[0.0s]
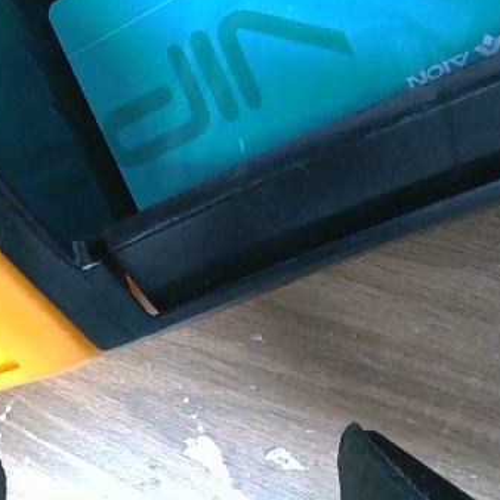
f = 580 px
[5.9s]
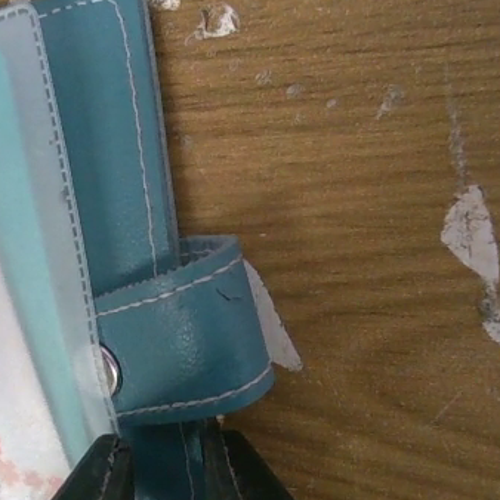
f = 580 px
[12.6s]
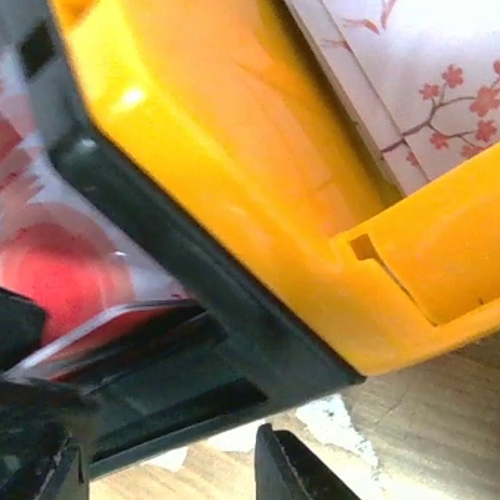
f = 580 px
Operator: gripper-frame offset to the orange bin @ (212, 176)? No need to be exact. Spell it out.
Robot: Right one centimetre, then up five centimetres, then forward zero centimetres
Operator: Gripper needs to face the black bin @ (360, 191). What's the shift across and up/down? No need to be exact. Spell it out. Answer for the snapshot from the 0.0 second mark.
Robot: Right three centimetres, then up four centimetres
